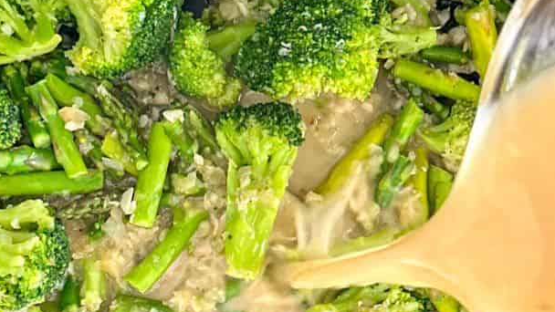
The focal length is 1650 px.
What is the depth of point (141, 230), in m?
0.521
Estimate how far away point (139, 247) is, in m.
0.521
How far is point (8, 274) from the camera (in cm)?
49.5
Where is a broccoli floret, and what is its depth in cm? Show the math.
Position in the image: (255, 178)
Edges: (242, 276), (266, 103)
Span in the image = √((266 - 242)² + (276 - 103)²) = 175 px
True span ≈ 5.3 cm
Depth = focal length · true span / span in the image = 1650 · 5.3 / 175 = 50.0 cm
